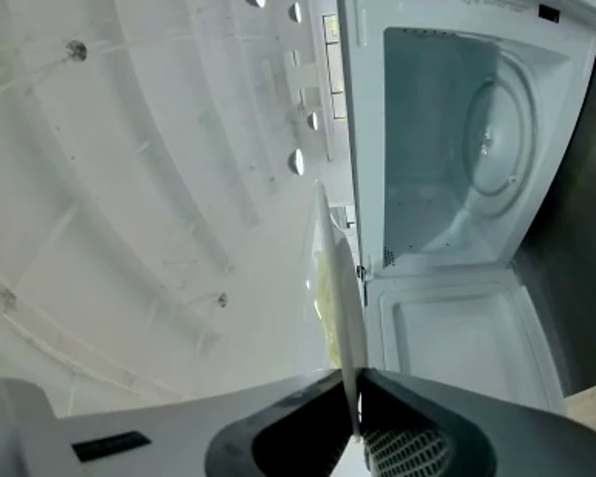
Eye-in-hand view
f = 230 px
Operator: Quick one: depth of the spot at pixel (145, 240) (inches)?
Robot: Roughly 120.8 in
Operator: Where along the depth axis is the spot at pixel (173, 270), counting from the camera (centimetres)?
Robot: Roughly 336.9 cm
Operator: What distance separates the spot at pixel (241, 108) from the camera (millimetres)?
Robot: Roughly 5035 mm
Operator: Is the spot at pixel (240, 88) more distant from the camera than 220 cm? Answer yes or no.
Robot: Yes
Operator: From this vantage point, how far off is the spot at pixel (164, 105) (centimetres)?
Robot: Roughly 327.0 cm
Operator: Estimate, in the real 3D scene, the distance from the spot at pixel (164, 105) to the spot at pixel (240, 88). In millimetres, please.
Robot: Roughly 2211 mm
